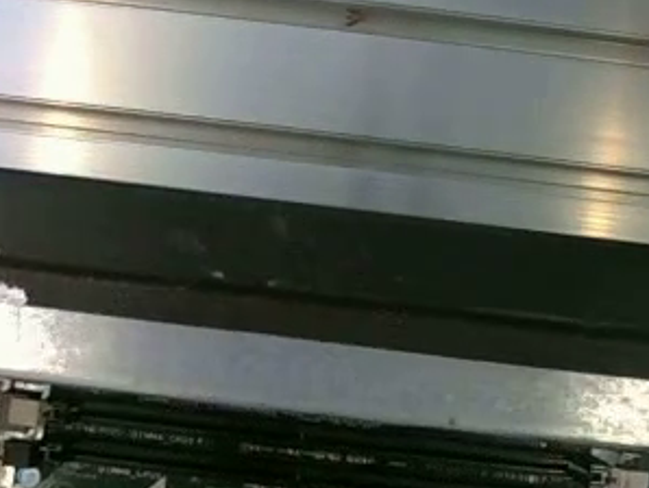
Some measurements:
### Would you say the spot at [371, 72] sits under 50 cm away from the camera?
Yes

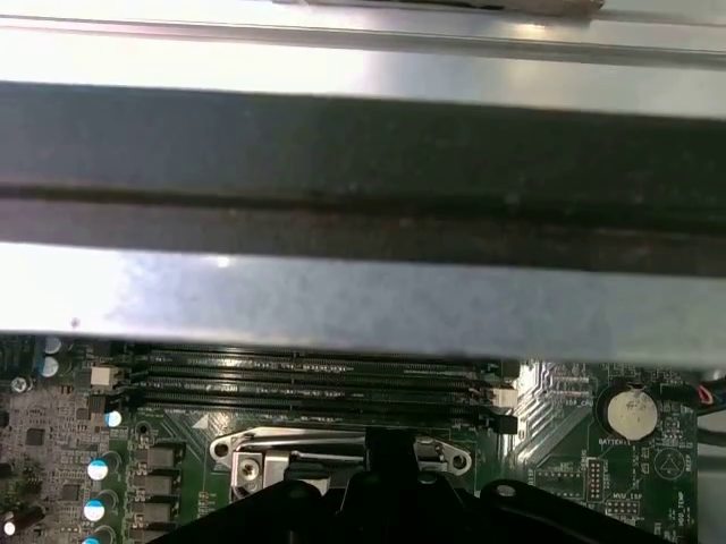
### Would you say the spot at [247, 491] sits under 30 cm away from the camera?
Yes

